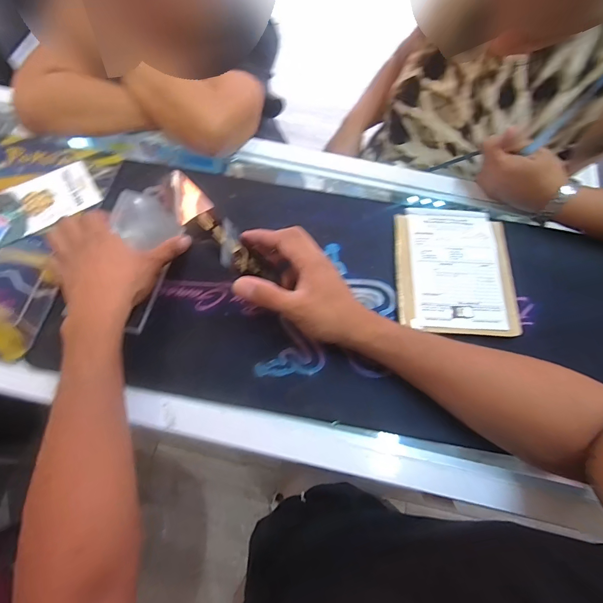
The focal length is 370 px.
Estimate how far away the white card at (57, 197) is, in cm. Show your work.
Endpoints: (0, 238), (102, 196)
True size ≈ 14.4 cm
Size in pixels = √((102 - 0)² + (238 - 196)²) = 110 px
Distance = focal length × true size / size in pixels = 370 × 14.4 / 110 = 48.4 cm
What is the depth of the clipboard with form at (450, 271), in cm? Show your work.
Endpoints: (458, 210), (458, 334)
True size ≈ 15.2 cm
Size in pixels = 334 - 210 = 124 px
Distance = focal length × true size / size in pixels = 370 × 15.2 / 124 = 45.4 cm
